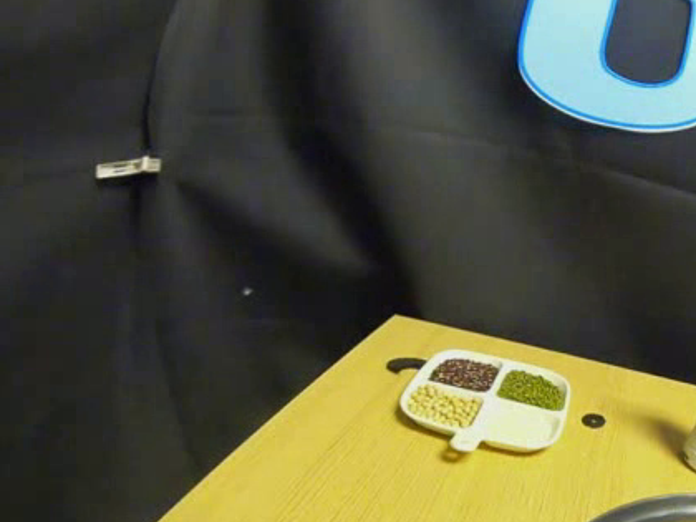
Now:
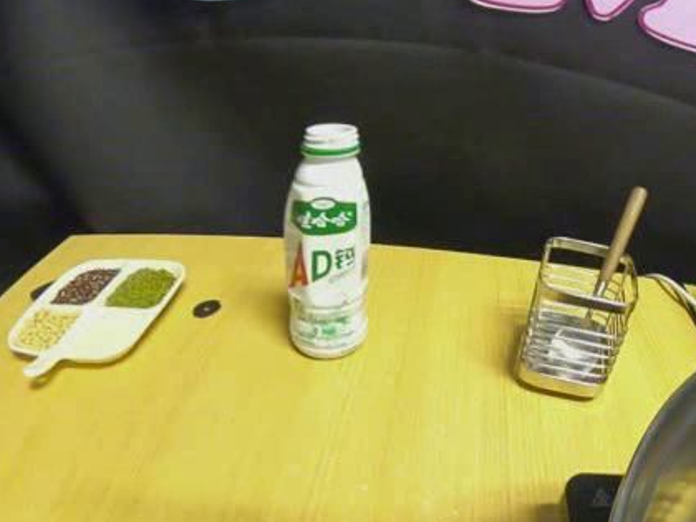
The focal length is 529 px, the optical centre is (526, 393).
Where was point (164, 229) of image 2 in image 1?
[499, 333]
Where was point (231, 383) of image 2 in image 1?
[654, 489]
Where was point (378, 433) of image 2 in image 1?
out of view
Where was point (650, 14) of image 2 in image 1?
out of view
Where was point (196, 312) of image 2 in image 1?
[585, 421]
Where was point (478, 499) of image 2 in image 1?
out of view
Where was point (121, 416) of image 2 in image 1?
[560, 504]
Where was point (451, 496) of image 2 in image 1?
out of view
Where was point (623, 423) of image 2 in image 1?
out of view
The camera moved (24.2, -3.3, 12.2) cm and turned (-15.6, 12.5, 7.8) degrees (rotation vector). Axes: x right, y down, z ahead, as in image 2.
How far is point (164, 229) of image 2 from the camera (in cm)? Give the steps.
Match in image 1: (499, 333)
Lens distortion: too large to triangulate
Depth ≈ 53.4 cm
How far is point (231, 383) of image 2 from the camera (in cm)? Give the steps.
Match in image 1: (654, 489)
Lens distortion: too large to triangulate
Depth ≈ 36.5 cm
